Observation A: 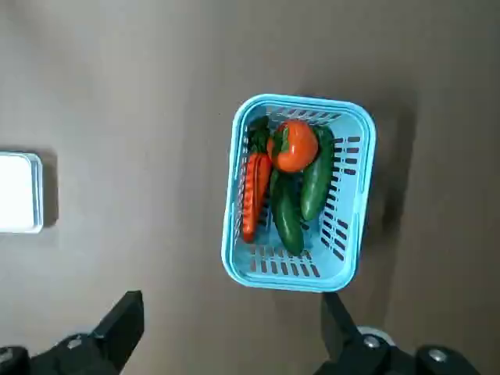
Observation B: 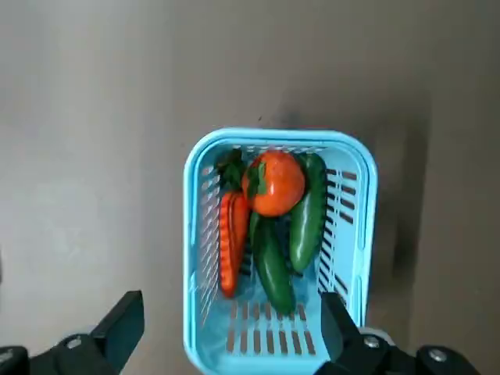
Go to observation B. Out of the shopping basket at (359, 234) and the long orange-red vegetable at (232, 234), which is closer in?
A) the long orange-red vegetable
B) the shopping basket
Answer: B
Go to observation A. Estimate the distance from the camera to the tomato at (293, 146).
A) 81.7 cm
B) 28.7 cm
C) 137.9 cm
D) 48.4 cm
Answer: D
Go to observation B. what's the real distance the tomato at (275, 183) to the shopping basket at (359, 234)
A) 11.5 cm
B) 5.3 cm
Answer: A
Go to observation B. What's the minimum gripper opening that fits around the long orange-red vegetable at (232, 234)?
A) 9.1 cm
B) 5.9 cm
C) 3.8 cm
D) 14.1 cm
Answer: C
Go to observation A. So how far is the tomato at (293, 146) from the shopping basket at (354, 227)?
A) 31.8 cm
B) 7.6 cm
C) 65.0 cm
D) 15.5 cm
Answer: D
